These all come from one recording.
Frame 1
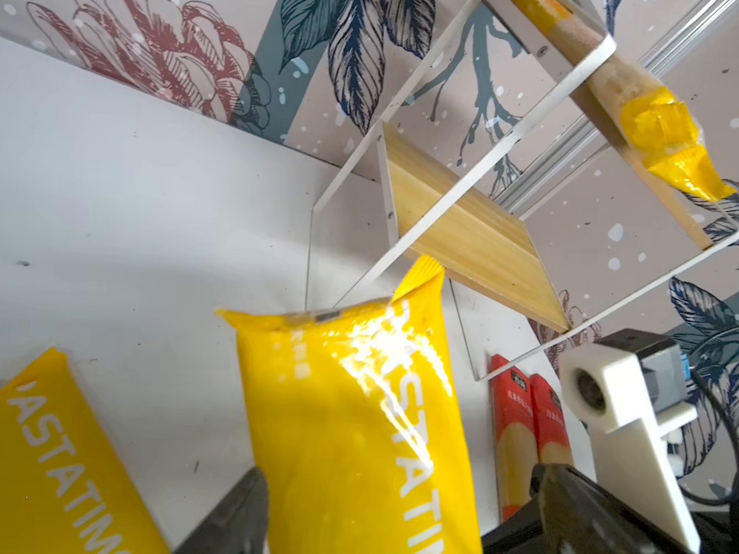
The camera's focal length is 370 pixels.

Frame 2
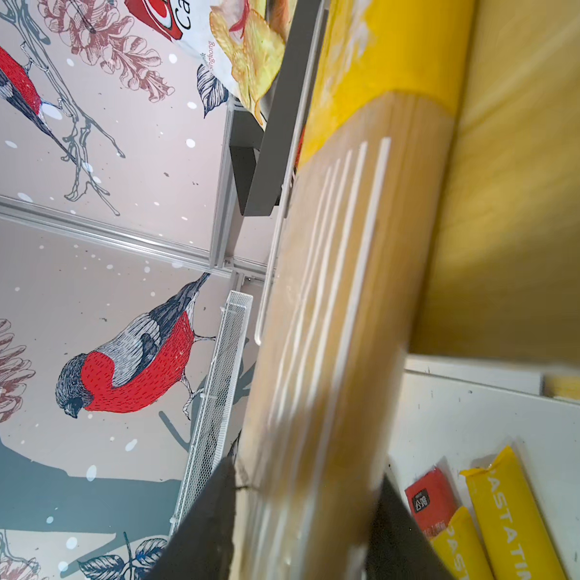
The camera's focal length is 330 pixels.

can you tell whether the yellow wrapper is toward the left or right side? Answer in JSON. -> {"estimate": "right"}
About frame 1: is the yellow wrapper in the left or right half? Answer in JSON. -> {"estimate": "left"}
